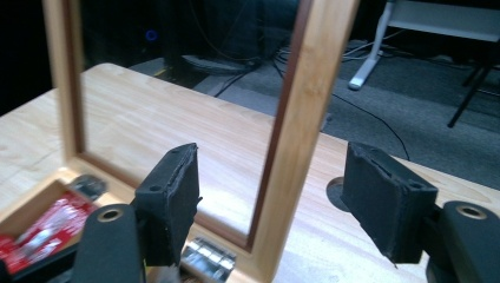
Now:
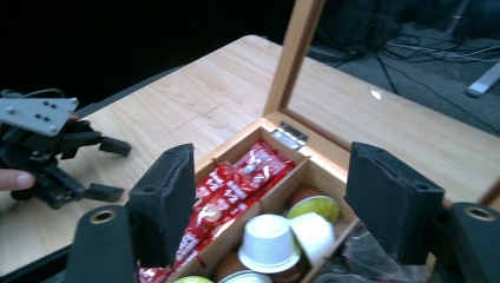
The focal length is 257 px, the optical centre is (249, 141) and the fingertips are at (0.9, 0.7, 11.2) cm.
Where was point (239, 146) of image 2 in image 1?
[30, 209]
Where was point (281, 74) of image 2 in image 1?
[63, 109]
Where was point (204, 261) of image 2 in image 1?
out of view
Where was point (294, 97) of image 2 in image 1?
[103, 133]
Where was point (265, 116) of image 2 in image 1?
[67, 164]
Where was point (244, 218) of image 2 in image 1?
out of view
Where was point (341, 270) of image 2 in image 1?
out of view
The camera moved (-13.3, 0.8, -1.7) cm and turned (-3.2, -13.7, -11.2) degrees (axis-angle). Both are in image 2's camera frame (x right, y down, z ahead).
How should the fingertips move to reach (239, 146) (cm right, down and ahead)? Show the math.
In image 1: (30, 209)
Lens distortion: small
With the camera's turn undone = (30, 209) rotated by (3.2, 13.7, 11.2) degrees = (115, 154)
Disparity in x = 115 − 239 = -124 px
Pixels from centre = 115 − 249 = -134 px
Depth = (focal length × move right − pixels from centre × move ahead) ÷ disparity = (257 × (-13.3) − (-134) × (-1.7)) ÷ (-124) = (-3418.1 − 227.8) ÷ (-124) = -3645.9 ÷ (-124) = 29.4 cm
Right of the camera = (x − centre x) × depth ÷ focal length = (239 − 249) × 29.4 ÷ 257 = -1.1 cm
Down from the camera = (y − centre y) × depth ÷ focal length = (146 − 141) × 29.4 ÷ 257 = 0.6 cm
From the fingertips = (right, down, depth) − fingertips = (-1.1, 0.6, 29.4) − (0.9, 0.7, 11.2) = (-2.0, -0.1, 18.2) cm
Between the fingers? no
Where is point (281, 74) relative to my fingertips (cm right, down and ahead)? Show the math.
In image 1: (63, 109)
Lens distortion: small
With the camera's turn undone = (63, 109) rotated by (3.2, 13.7, 11.2) degrees = (152, 73)
Disparity in x = 152 − 281 = -129 px
Pixels from centre = 152 − 249 = -97 px
Depth = (focal length × move right − pixels from centre × move ahead) ÷ disparity = (257 × (-13.3) − (-97) × (-1.7)) ÷ (-129) = (-3418.1 − 164.9) ÷ (-129) = -3583 ÷ (-129) = 27.8 cm
Right of the camera = (x − centre x) × depth ÷ focal length = (281 − 249) × 27.8 ÷ 257 = 3.5 cm
Down from the camera = (y − centre y) × depth ÷ focal length = (74 − 141) × 27.8 ÷ 257 = -7.2 cm
From the fingertips = (right, down, depth) − fingertips = (3.5, -7.2, 27.8) − (0.9, 0.7, 11.2) = (2.6, -7.9, 16.6) cm
Between the fingers? no
